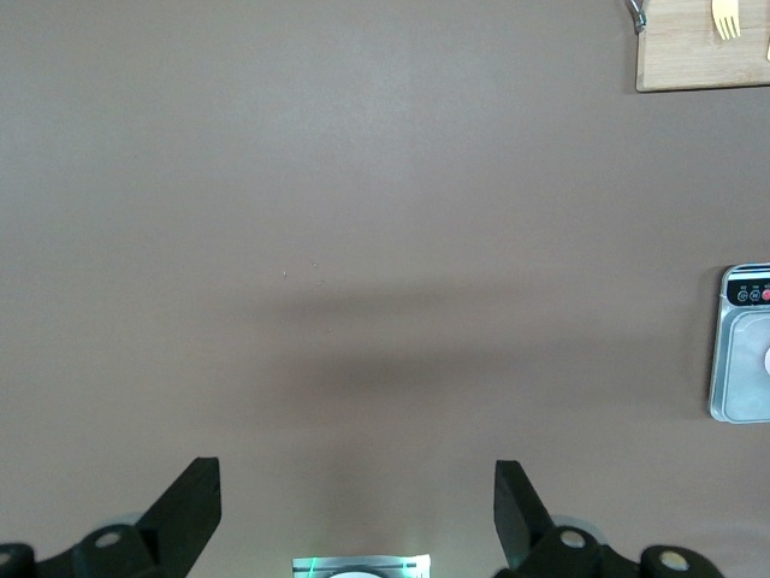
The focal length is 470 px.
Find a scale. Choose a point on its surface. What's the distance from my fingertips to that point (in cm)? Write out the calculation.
Where the fingertips would meet: pixel (359, 470), depth: about 16.4 cm
Scale: pixel (739, 400), depth: about 56.4 cm
Forward = object depth - fingertip depth = 56.4 - 16.4 = 40.0 cm
Right of the fingertips: about 43.8 cm
Down from the fingertips: about 6.7 cm
Distance = sqrt(forward^2 + right^2 + down^2) = sqrt(40.0^2 + 43.8^2 + 6.7^2) = 59.7 cm
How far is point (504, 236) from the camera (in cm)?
55.1
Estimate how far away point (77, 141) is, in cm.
52.5
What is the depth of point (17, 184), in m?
0.535
